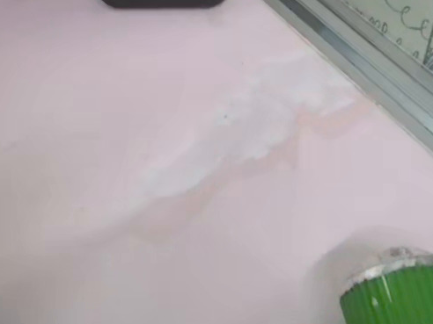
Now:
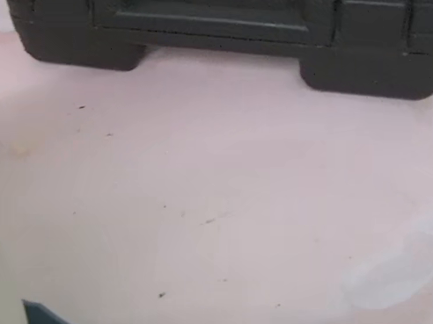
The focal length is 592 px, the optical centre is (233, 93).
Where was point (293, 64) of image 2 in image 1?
out of view
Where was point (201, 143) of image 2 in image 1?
[3, 73]
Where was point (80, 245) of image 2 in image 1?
out of view
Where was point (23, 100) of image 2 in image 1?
out of view
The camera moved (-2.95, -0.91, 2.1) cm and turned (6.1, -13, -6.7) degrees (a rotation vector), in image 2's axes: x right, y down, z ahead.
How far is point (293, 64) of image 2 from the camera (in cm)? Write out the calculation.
Same point in image 1: out of view, so can't triangulate
Depth ≈ 32.7 cm
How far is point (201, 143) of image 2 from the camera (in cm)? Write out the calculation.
Same point in image 1: (3, 73)
Lens distortion: small
Without the rotation = (3, 73) rotated by (-6.1, 13, 6.7) degrees = (147, 118)
Disparity in x = 147 - 201 = -54 px
Pixels from centre = 147 - 233 = -86 px
Depth = (focal length * move right - pixels from centre * move ahead) / disparity = (592 * (-2.95) - (-86) * 2.1) / (-54) = (-1746.4 - (-180.6)) / (-54) = -1565.8 / (-54) = 29.0 cm
